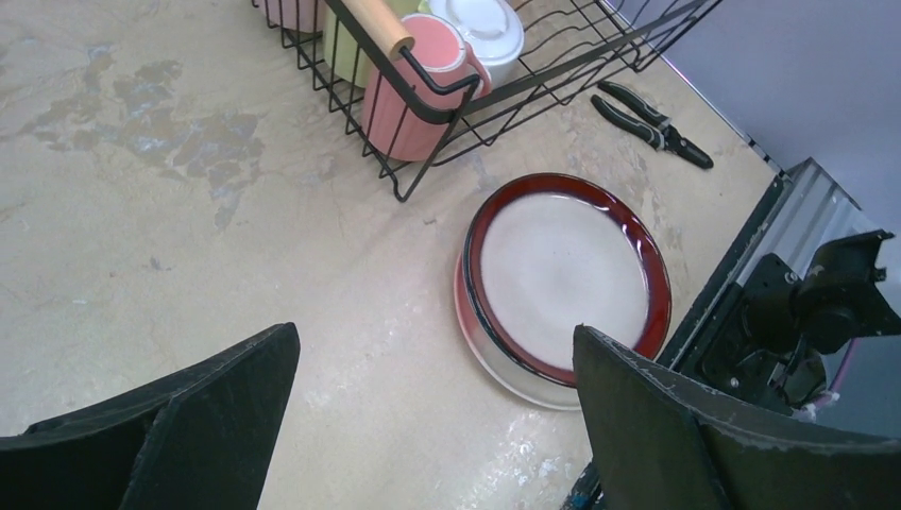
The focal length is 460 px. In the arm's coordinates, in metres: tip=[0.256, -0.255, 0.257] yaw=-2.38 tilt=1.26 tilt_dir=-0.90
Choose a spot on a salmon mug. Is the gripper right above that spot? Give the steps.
Salmon mug: at (442, 52)
Spot straight below the gripper: (362, 403)
Offset right in the picture ≈ 0.025 m
Offset up in the picture ≈ 0.240 m
Picture right, in the arm's axes = (cos(yaw), sin(yaw)) = (cos(-2.38), sin(-2.38)) = (-0.724, -0.690)
Picture up, in the arm's axes = (-sin(yaw), cos(yaw)) = (0.690, -0.724)
Move = offset right · picture right + offset up · picture up = 0.025 · (-0.724, -0.690) + 0.240 · (0.690, -0.724) = (0.147, -0.191) m
Target = tip + move = (0.256, -0.255) + (0.147, -0.191) = (0.403, -0.446) m
Length of the move = √(0.147² + (-0.191)²) = 0.241 m
Lined up (within 0.02 m)? 0.241 ≥ 0.02, so no
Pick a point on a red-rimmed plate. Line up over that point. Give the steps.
Red-rimmed plate: at (561, 262)
Spot straight below the gripper: (362, 403)
Offset right in the picture ≈ 0.169 m
Offset up in the picture ≈ 0.128 m
Picture right, in the arm's axes = (cos(yaw), sin(yaw)) = (cos(-2.38), sin(-2.38)) = (-0.724, -0.690)
Picture up, in the arm's axes = (-sin(yaw), cos(yaw)) = (0.690, -0.724)
Move = offset right · picture right + offset up · picture up = 0.169 · (-0.724, -0.690) + 0.128 · (0.690, -0.724) = (-0.034, -0.209) m
Target = tip + move = (0.256, -0.255) + (-0.034, -0.209) = (0.222, -0.464) m
Length of the move = √((-0.034)² + (-0.209)²) = 0.212 m
Lined up before moving (within 0.02 m)? 0.212 ≥ 0.02, so no
